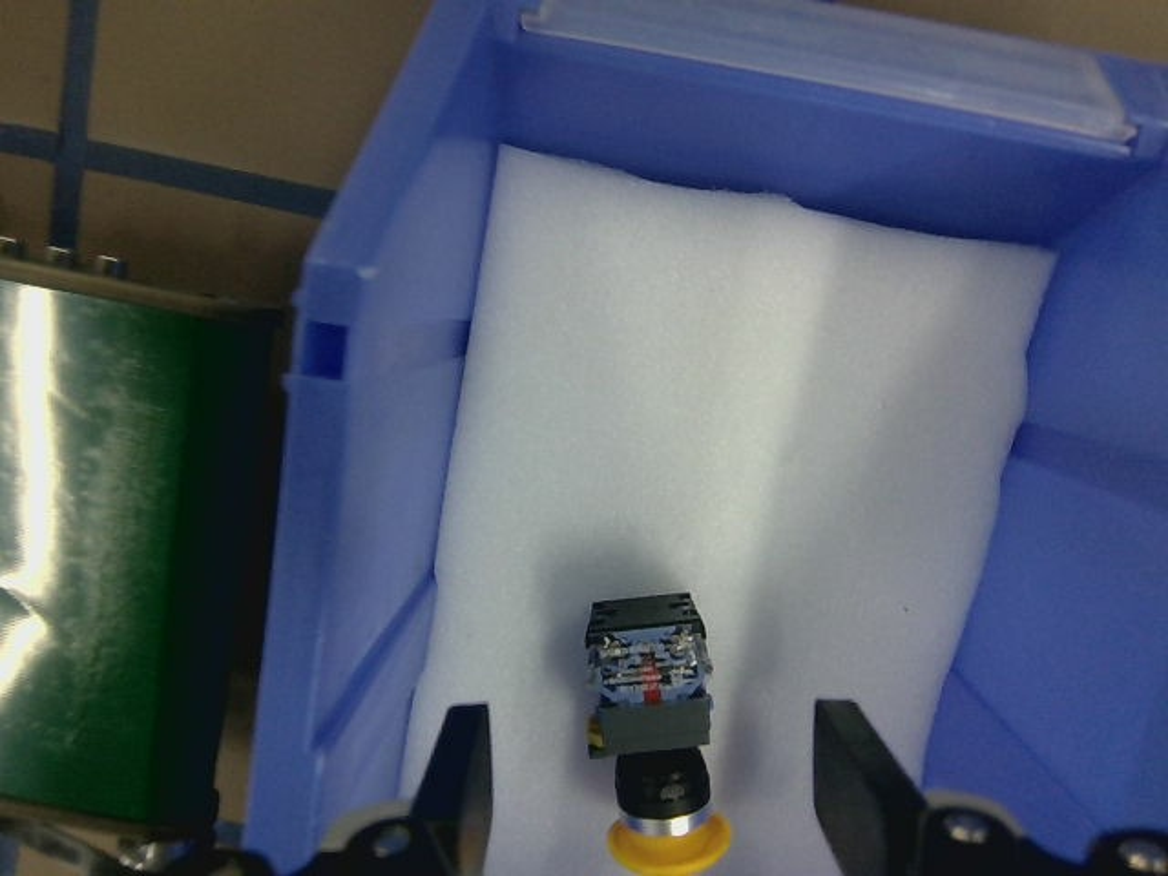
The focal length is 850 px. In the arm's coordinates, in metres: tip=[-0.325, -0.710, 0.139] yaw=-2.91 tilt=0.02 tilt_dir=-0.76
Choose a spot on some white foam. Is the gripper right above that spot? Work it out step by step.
White foam: pixel (743, 402)
Where the gripper would land: (633, 595)
Gap right in the picture: about 0.036 m
Gap up in the picture: about 0.060 m
Picture right, in the arm's axes = (cos(yaw), sin(yaw)) = (cos(-2.91), sin(-2.91)) = (-0.973, -0.230)
Picture up, in the arm's axes = (-sin(yaw), cos(yaw)) = (0.230, -0.973)
Move = gap right * picture right + gap up * picture up = 0.036 * (-0.973, -0.230) + 0.060 * (0.230, -0.973) = (-0.021, -0.067) m
New position = tip + move = (-0.325, -0.710) + (-0.021, -0.067) = (-0.346, -0.777) m
Distance to move = sqrt((-0.021)^2 + (-0.067)^2) = 0.070 m
Lined up (within 0.02 m)? 0.070 >= 0.02, so no
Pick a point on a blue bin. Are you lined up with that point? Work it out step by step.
Blue bin: pixel (1044, 156)
Where the gripper would land: (633, 595)
Gap right in the picture: about 0.109 m
Gap up in the picture: about 0.124 m
Picture right, in the arm's axes = (cos(yaw), sin(yaw)) = (cos(-2.91), sin(-2.91)) = (-0.973, -0.230)
Picture up, in the arm's axes = (-sin(yaw), cos(yaw)) = (0.230, -0.973)
Move = gap right * picture right + gap up * picture up = 0.109 * (-0.973, -0.230) + 0.124 * (0.230, -0.973) = (-0.078, -0.146) m
New position = tip + move = (-0.325, -0.710) + (-0.078, -0.146) = (-0.403, -0.856) m
Distance to move = sqrt((-0.078)^2 + (-0.146)^2) = 0.166 m
Lined up (within 0.02 m)? 0.166 >= 0.02, so no
